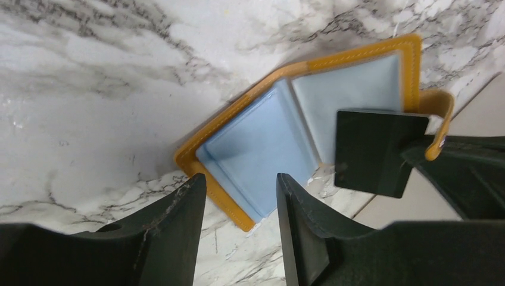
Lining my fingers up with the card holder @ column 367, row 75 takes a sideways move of 7.1cm to the right.
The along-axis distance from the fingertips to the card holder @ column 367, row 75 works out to 4.2cm.
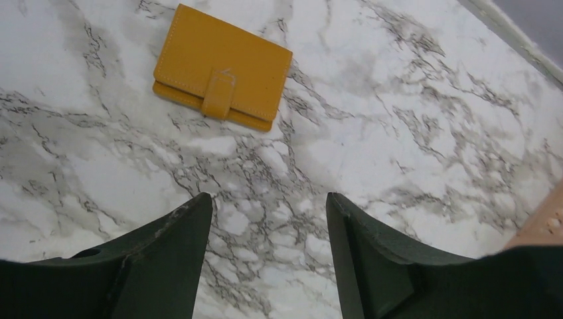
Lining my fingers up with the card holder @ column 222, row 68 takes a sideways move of 4.3cm to the left.
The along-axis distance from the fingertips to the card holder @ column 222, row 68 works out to 13.2cm.
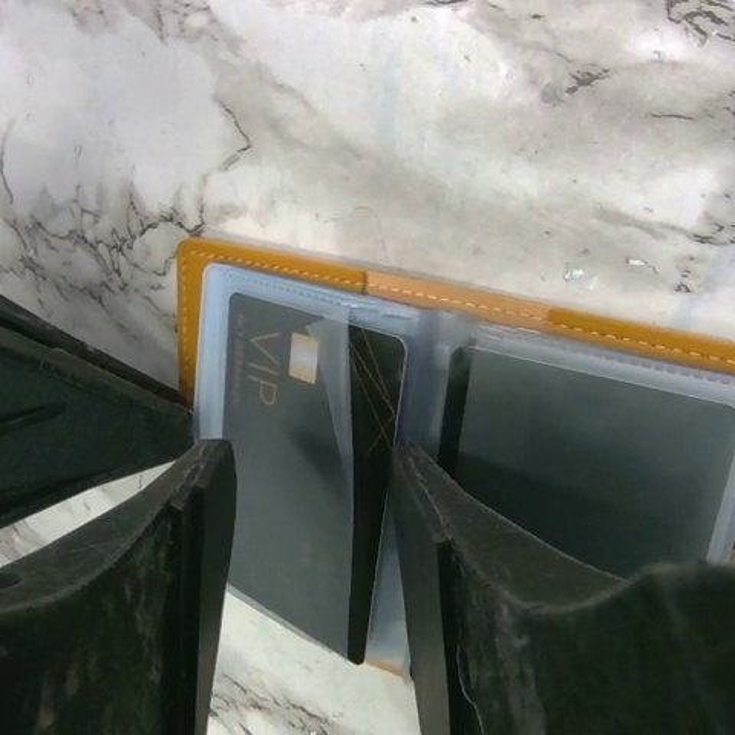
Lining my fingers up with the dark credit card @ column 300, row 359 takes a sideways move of 0.3cm to the left.
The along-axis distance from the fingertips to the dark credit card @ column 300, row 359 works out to 2.5cm.
